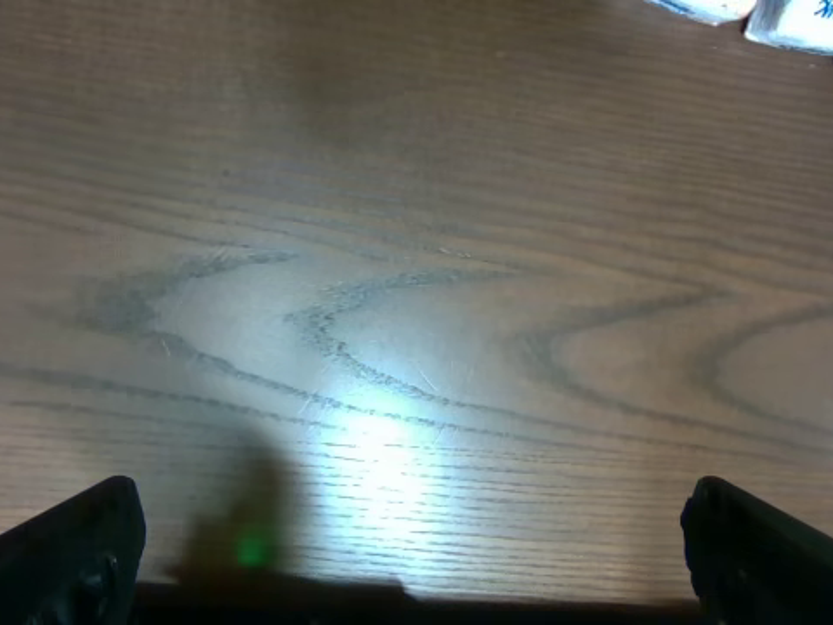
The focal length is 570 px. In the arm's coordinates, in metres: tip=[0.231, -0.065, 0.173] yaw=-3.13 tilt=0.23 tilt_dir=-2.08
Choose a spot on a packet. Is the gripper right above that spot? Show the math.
Packet: at (823, 26)
Spot straight below the gripper: (361, 289)
Error right in the picture ~ 0.194 m
Error up in the picture ~ 0.115 m
Picture right, in the arm's axes = (cos(yaw), sin(yaw)) = (cos(-3.13), sin(-3.13)) = (-1.000, -0.012)
Picture up, in the arm's axes = (-sin(yaw), cos(yaw)) = (0.012, -1.000)
Move = error right * picture right + error up * picture up = 0.194 * (-1.000, -0.012) + 0.115 * (0.012, -1.000) = (-0.193, -0.117) m
Target = tip + move = (0.231, -0.065) + (-0.193, -0.117) = (0.038, -0.182) m
Distance to move = sqrt((-0.193)**2 + (-0.117)**2) = 0.226 m
Lined up (within 0.02 m)? 0.226 >= 0.02, so no
